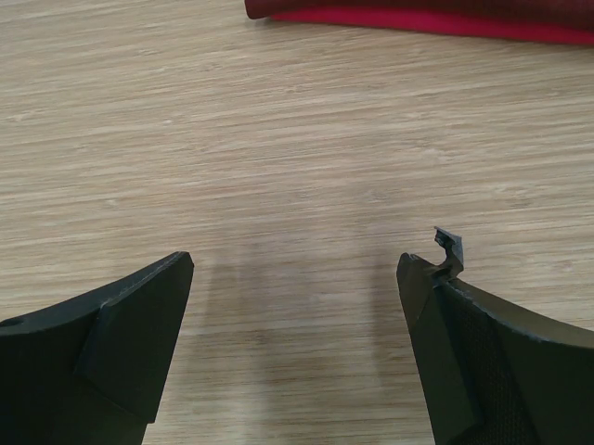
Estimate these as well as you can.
How far from the camera would you say the surface at (215, 337) is?
A. 0.04 m
B. 0.34 m
C. 0.09 m
D. 0.17 m
=> D. 0.17 m
Distance of the surface at (472, 100) from the lens?
A. 0.20 m
B. 0.12 m
=> A. 0.20 m
I'm wondering how far the surface at (98, 229) is from the surface at (472, 100).
A. 0.22 m
B. 0.72 m
C. 0.40 m
=> A. 0.22 m
Which of these two is further from the camera: the surface at (342, 44), the surface at (455, 166)?
A. the surface at (455, 166)
B. the surface at (342, 44)
=> B. the surface at (342, 44)
Depth ordering question: the surface at (271, 363) in front of the surface at (433, 431) relative to the camera?
A. No
B. Yes
=> A. No
